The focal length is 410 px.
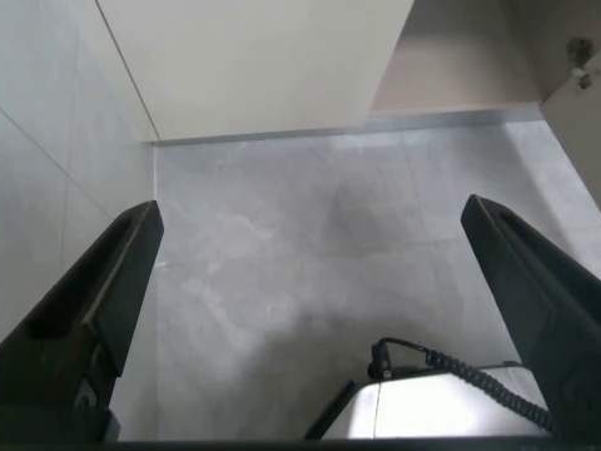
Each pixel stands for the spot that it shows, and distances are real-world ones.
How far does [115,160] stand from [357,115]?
0.43 metres

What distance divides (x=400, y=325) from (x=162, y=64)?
608 millimetres

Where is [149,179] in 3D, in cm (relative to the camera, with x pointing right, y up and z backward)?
(-28.5, 8.6, -76.0)

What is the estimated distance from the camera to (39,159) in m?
0.39

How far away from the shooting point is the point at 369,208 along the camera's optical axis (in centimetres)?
86.1

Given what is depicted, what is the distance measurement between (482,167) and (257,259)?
539 millimetres

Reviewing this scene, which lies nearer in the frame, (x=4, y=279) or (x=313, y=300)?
(x=4, y=279)

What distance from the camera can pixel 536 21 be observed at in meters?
0.82

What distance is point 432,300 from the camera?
2.673 ft

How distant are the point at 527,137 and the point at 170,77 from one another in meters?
0.80

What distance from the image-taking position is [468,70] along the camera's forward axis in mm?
823

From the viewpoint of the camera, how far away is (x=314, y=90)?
0.68 metres

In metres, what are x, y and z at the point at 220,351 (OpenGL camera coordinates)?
(-0.146, -0.228, -0.734)

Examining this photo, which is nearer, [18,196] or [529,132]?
[18,196]

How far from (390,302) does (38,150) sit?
63.5 cm

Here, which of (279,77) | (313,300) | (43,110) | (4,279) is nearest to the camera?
(4,279)

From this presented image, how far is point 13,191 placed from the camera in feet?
1.13

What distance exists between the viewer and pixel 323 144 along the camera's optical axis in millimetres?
890

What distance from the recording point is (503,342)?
80.7 cm

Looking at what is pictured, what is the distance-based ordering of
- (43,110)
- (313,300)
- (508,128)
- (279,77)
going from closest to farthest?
(43,110)
(279,77)
(313,300)
(508,128)

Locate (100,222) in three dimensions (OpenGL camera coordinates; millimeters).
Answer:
(-263, 4, -526)

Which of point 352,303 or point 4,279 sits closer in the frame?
point 4,279

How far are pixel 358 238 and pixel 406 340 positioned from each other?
0.21 m
